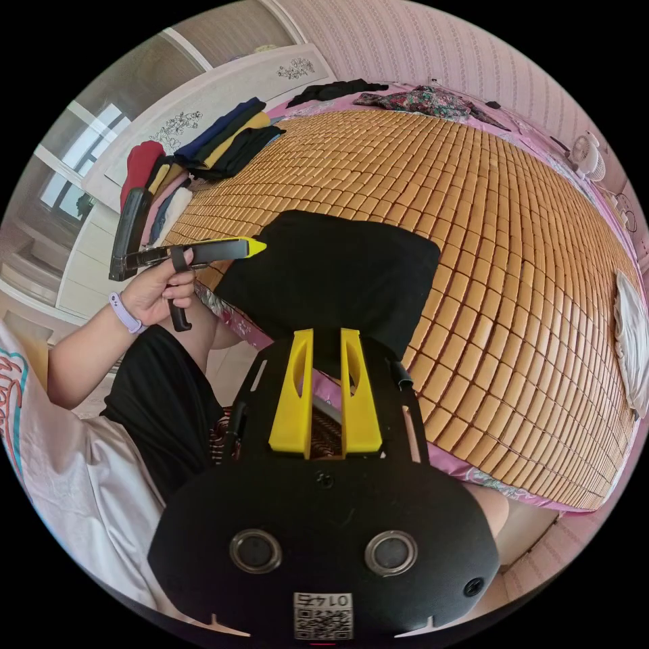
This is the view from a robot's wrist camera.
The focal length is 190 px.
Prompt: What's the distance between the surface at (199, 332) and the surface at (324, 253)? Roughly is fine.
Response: Approximately 34 cm

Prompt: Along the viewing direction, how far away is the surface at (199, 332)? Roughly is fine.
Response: Approximately 37 cm

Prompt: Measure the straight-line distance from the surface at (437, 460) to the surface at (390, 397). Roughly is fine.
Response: Approximately 21 cm

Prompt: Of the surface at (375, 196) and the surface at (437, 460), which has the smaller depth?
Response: The surface at (437, 460)

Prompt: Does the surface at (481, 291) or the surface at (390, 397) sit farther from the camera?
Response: The surface at (481, 291)

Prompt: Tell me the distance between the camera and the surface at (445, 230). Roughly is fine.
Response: Approximately 23 cm

